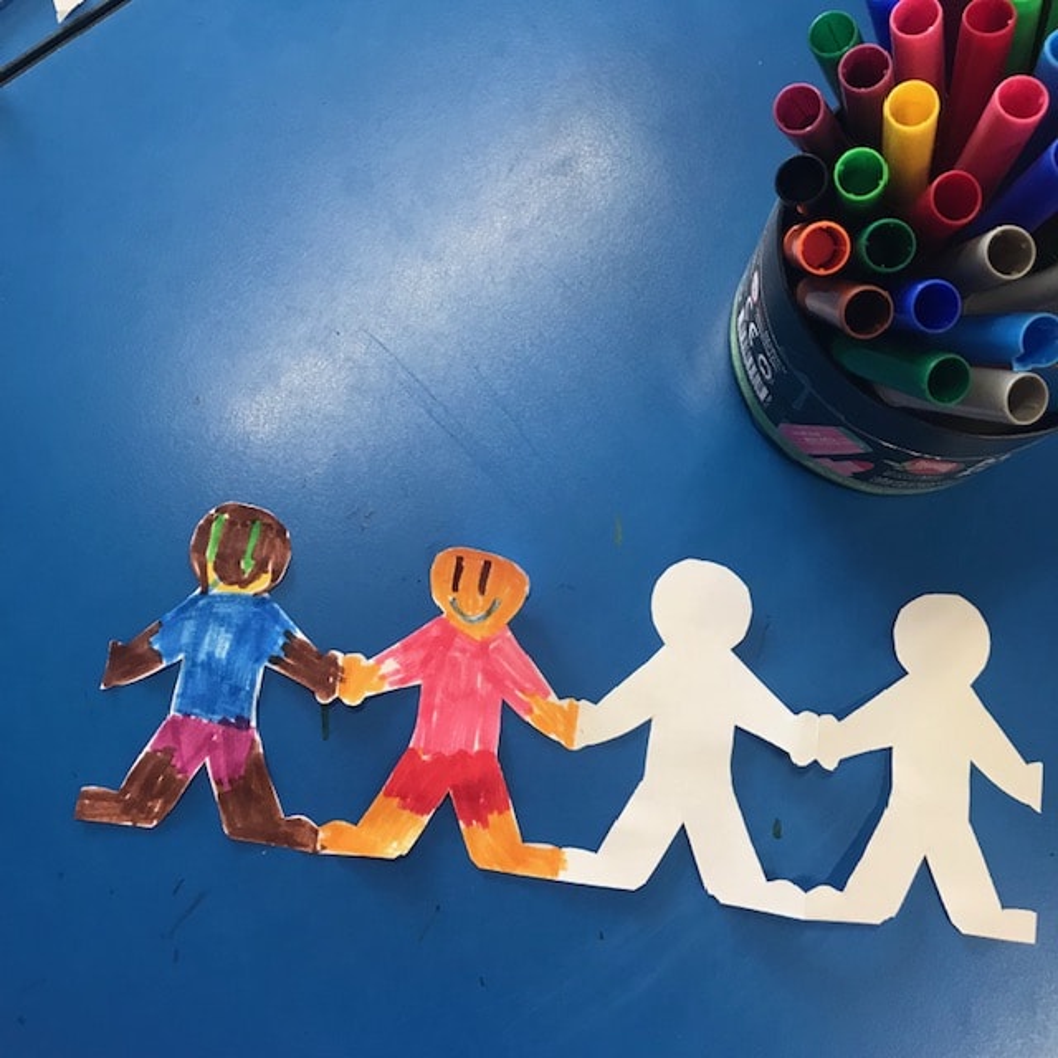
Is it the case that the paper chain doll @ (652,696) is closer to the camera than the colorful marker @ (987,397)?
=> nope
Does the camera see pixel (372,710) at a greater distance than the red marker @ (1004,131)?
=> yep
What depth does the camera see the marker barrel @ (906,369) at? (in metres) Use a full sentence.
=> In camera coordinates, the marker barrel @ (906,369) has a depth of 0.353 metres.
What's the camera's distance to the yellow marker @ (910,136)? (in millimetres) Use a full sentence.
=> From the viewpoint of this photo, the yellow marker @ (910,136) is 343 millimetres away.
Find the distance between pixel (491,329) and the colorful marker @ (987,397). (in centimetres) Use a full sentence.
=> The segment joining pixel (491,329) and the colorful marker @ (987,397) has a length of 15.4 centimetres.
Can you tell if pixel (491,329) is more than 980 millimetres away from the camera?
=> nope
